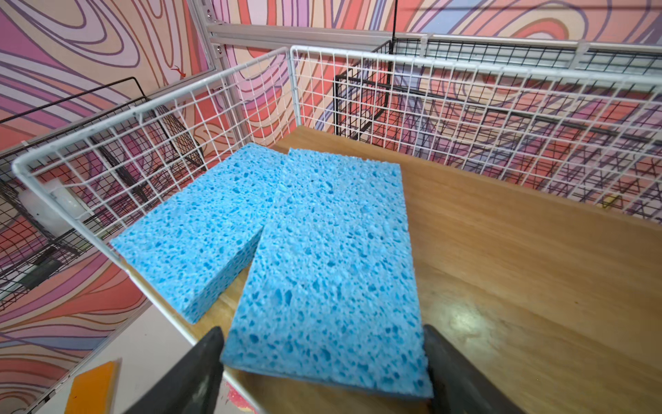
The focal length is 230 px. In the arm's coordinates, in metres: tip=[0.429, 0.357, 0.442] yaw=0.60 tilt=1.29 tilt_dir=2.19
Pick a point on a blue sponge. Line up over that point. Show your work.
Blue sponge: pixel (333, 251)
Spot straight below the gripper: (315, 338)
Offset right in the picture: about 0.010 m
Offset up in the picture: about 0.030 m
Picture right, in the arm's axes = (cos(yaw), sin(yaw)) = (cos(0.60), sin(0.60)) = (0.825, 0.565)
Picture up, in the arm's axes = (-sin(yaw), cos(yaw)) = (-0.565, 0.825)
Move = offset right * picture right + offset up * picture up = 0.010 * (0.825, 0.565) + 0.030 * (-0.565, 0.825) = (-0.009, 0.030) m
New position = tip + move = (0.429, 0.357) + (-0.009, 0.030) = (0.420, 0.387) m
Distance to move = sqrt((-0.009)^2 + 0.030^2) = 0.031 m
Lined up to begin with (within 0.02 m)? 0.031 >= 0.02, so no
